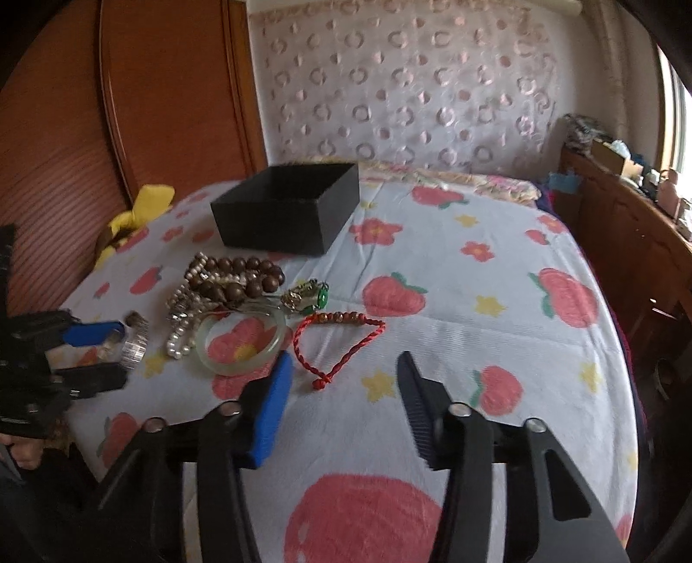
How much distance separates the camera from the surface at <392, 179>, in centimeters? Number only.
115.2
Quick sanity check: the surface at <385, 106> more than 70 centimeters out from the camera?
yes
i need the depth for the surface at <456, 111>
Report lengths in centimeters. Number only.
147.2
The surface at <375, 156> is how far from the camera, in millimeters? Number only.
1917
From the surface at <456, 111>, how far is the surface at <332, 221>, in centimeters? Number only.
191.7
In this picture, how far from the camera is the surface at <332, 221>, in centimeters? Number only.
25.0
